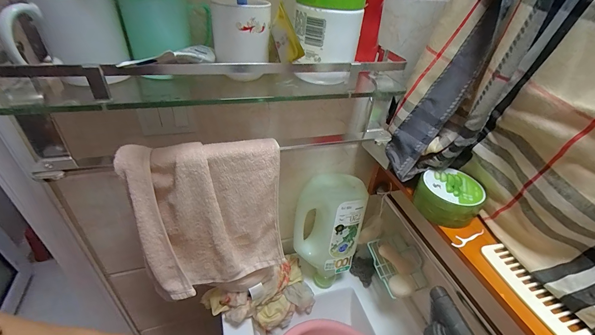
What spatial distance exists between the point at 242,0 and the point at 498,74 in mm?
333

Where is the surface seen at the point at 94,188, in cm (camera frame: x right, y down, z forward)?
(-38.5, 4.0, 52.3)

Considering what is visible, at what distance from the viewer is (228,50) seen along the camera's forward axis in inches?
13.94

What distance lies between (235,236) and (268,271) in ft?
0.543

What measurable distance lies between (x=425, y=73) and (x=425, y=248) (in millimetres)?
400

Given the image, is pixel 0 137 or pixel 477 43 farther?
pixel 0 137

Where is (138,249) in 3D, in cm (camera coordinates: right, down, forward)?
(-37.5, 19.2, 64.9)

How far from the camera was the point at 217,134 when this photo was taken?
51.8 cm

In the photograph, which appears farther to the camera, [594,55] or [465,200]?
[465,200]

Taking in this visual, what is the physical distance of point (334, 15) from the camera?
336 millimetres

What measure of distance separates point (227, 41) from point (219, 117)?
6.30 inches

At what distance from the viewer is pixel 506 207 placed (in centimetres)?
41.6

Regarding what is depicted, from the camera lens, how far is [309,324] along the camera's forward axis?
0.592 m

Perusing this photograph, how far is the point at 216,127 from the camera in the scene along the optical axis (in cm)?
50.0

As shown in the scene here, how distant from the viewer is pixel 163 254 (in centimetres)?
43.4

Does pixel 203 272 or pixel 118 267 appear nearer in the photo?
pixel 203 272

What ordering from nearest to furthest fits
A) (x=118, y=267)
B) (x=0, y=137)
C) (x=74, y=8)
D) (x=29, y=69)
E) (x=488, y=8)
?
1. (x=29, y=69)
2. (x=74, y=8)
3. (x=488, y=8)
4. (x=0, y=137)
5. (x=118, y=267)

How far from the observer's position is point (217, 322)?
0.837 metres

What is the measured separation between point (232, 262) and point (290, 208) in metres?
0.239

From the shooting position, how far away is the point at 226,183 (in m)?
0.417

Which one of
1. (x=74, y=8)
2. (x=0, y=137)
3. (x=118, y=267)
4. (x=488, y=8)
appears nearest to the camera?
(x=74, y=8)

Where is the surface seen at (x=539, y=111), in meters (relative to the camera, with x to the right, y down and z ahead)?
(0.304, -0.071, 0.346)

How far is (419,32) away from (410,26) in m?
0.027
